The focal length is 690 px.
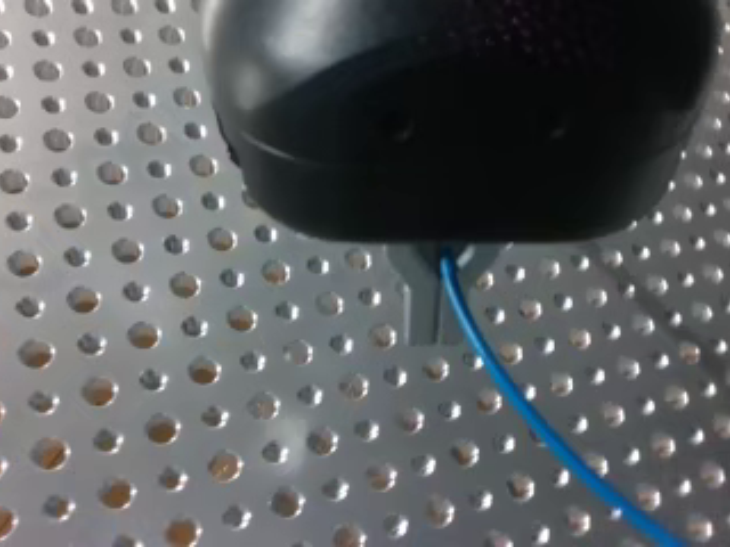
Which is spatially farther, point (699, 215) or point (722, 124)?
point (722, 124)

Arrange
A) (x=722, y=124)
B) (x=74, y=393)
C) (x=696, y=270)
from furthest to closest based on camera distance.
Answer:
1. (x=722, y=124)
2. (x=696, y=270)
3. (x=74, y=393)

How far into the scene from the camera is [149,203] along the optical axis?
0.224 meters

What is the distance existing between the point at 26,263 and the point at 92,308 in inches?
0.93

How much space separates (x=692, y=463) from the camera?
231 mm

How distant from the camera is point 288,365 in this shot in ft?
0.692

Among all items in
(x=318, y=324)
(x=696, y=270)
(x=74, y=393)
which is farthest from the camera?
(x=696, y=270)

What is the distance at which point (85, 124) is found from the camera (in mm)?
231

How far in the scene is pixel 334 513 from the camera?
7.67 inches

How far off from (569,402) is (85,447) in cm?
14.9

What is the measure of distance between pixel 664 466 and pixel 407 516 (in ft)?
0.304

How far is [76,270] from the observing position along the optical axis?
0.683 ft

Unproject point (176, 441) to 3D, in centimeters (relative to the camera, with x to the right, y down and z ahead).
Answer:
(-5.2, 4.7, 19.3)

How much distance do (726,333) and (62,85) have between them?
0.828 ft

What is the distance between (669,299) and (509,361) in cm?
7.5

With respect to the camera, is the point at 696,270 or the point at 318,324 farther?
the point at 696,270

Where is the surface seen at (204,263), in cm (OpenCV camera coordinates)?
(-5.0, -0.3, 21.9)

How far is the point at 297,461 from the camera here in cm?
19.9

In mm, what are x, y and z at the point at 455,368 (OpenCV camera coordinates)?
(29, 31, 225)

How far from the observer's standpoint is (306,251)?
9.06 inches

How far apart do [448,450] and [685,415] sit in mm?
90

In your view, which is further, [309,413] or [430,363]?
[430,363]

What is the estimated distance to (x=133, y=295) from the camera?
212 mm
